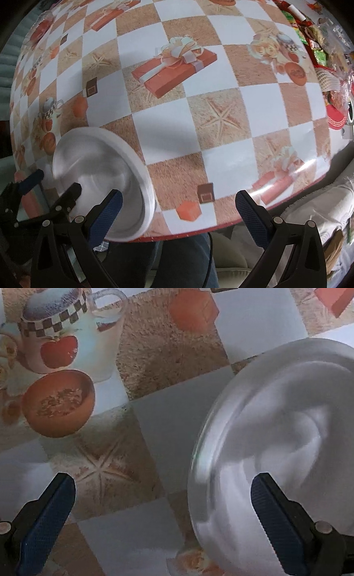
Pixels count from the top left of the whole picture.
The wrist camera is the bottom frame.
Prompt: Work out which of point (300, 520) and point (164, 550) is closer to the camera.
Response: Going with point (300, 520).

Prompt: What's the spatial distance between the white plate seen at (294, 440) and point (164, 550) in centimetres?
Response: Roughly 11.6 cm in a straight line.

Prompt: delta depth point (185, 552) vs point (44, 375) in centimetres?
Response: 2.3 cm.

